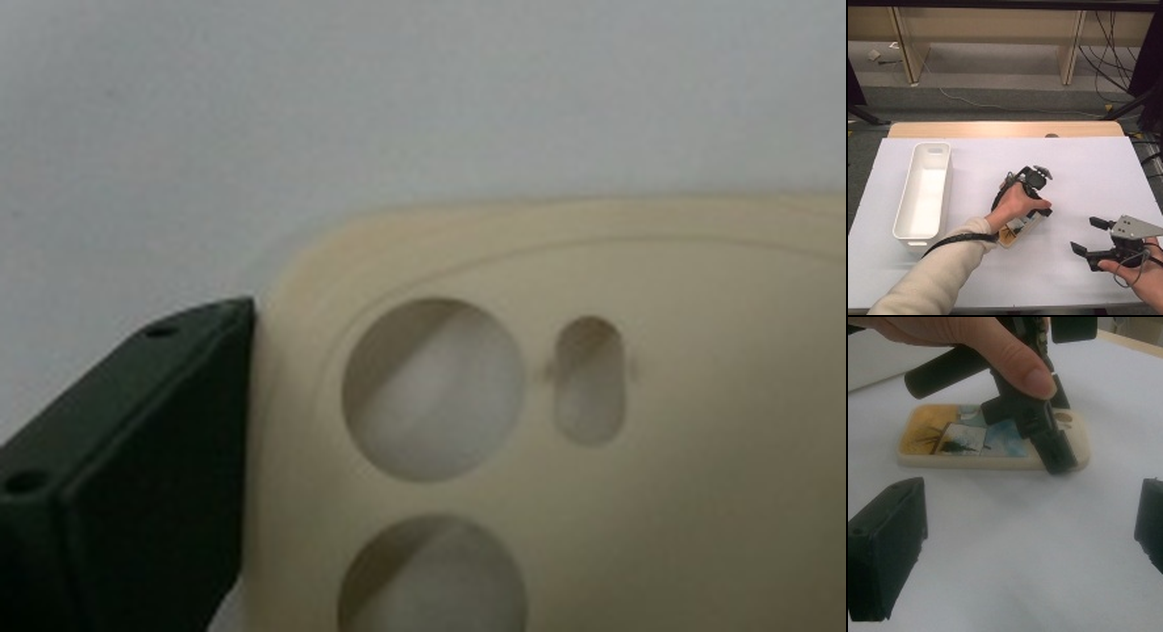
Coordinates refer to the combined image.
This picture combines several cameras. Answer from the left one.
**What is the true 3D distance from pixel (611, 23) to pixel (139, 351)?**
Approx. 2.6 in.

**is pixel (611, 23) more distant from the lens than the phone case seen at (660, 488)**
Yep.

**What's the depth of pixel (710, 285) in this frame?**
Approx. 3.3 in.

